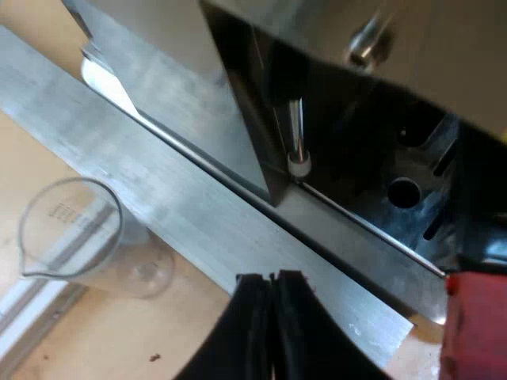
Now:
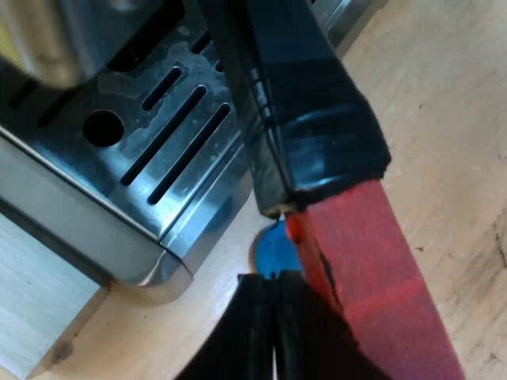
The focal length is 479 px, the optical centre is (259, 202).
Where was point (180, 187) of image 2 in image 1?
hidden
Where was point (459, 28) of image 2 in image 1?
out of view
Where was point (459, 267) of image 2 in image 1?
out of view
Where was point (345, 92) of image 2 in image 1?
moved
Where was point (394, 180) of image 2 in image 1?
out of view
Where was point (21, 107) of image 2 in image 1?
[340, 181]
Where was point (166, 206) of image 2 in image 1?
hidden
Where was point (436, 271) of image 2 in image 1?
out of view
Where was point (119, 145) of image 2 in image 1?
[418, 206]
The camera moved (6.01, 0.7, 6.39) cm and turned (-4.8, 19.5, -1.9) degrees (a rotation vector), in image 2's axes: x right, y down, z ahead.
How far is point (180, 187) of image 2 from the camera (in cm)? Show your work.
Match in image 1: hidden, so can't triangulate
Depth ≈ 23.0 cm
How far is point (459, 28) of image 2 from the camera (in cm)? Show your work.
Match in image 1: out of view, so can't triangulate
Depth ≈ 37.1 cm
